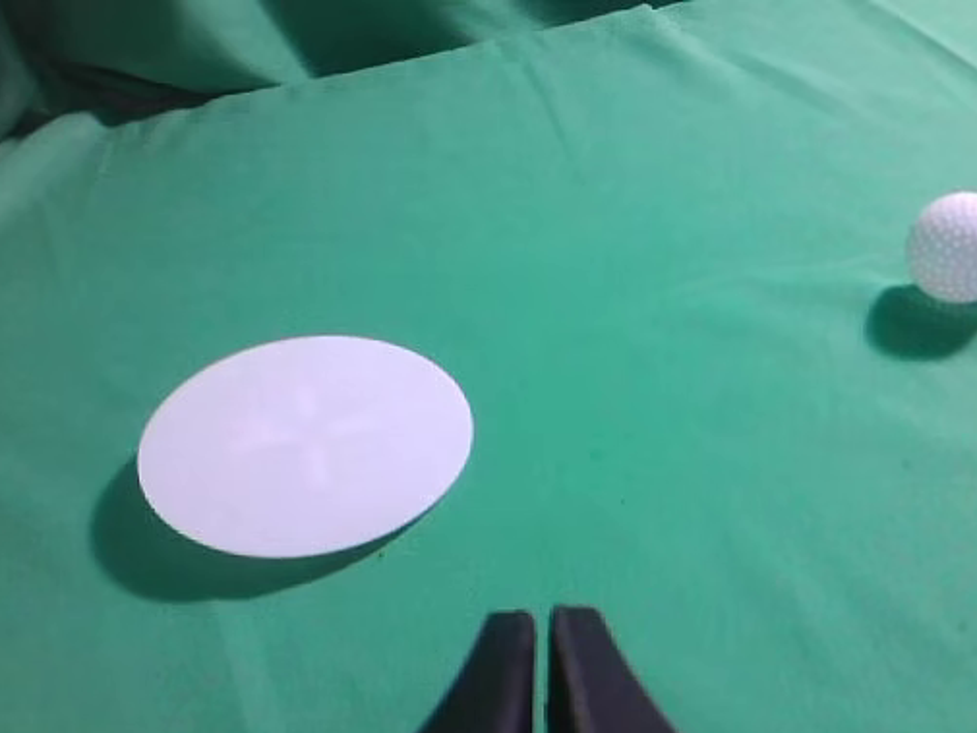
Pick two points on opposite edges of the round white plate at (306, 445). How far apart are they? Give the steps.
Physical size: about 12.1 cm
Edges: (140, 446), (471, 446)
Size in pixels = 471 - 140 = 331 px
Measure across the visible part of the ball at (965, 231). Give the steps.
Physical size: about 4.0 cm
Edges: (965, 192), (965, 302)
Size in pixels = 302 - 192 = 110 px
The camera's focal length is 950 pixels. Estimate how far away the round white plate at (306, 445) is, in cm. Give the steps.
Depth = focal length * physical size / size in pixels = 950 * 12.1 / 331 = 34.7 cm
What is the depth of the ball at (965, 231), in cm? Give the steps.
Depth = focal length * physical size / size in pixels = 950 * 4.0 / 110 = 34.5 cm
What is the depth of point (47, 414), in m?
0.40
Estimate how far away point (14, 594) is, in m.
0.32
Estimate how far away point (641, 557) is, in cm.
29.3
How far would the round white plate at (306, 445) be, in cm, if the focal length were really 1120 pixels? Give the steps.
Depth = focal length * physical size / size in pixels = 1120 * 12.1 / 331 = 40.9 cm
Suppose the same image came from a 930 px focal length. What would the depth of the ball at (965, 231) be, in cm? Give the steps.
Depth = focal length * physical size / size in pixels = 930 * 4.0 / 110 = 33.8 cm
